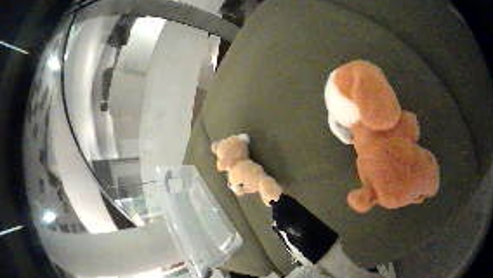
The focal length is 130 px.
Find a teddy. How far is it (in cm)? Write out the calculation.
Position in the image: (247, 178)
Edge pixels: (228, 183), (257, 164)
Size in pixels = sqrt((257 - 228)**2 + (183 - 164)**2) = 35 px
Physical size ~ 7.1 cm
Depth = focal length * physical size / size in pixels = 130 * 7.1 / 35 = 26.4 cm
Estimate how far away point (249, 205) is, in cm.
35.9
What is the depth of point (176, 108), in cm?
324.8
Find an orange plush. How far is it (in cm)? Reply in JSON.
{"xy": [370, 122], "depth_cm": 9.0}
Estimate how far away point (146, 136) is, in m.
2.799
